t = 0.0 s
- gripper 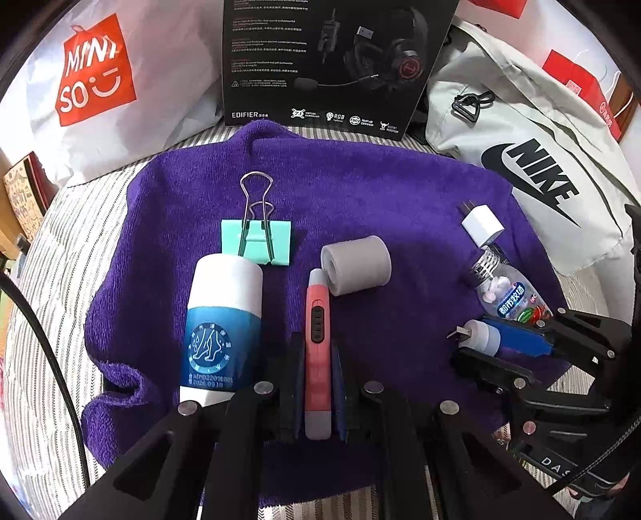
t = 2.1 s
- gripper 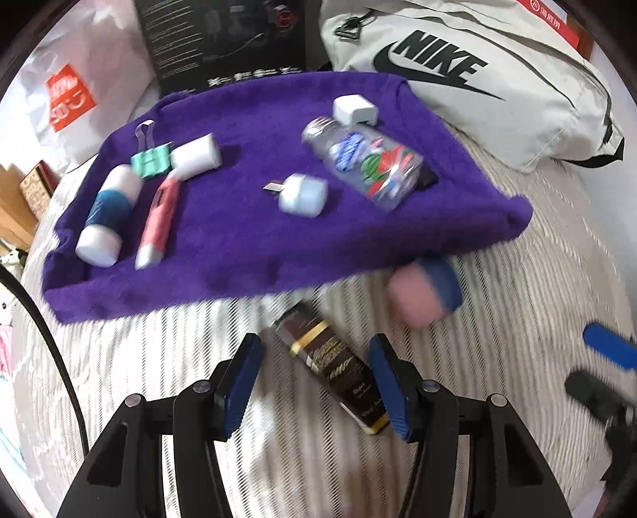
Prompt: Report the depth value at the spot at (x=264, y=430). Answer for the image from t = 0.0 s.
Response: It's roughly 6.6 cm from the lens.

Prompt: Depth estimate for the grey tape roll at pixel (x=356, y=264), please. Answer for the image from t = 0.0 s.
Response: Roughly 12.4 cm.

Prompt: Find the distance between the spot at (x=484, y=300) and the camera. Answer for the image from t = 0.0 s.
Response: It's 14.2 cm away.

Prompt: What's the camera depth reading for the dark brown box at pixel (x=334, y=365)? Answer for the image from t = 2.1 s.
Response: About 10.9 cm.

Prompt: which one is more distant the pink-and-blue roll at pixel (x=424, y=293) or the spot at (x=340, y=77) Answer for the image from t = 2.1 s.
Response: The spot at (x=340, y=77) is further away.

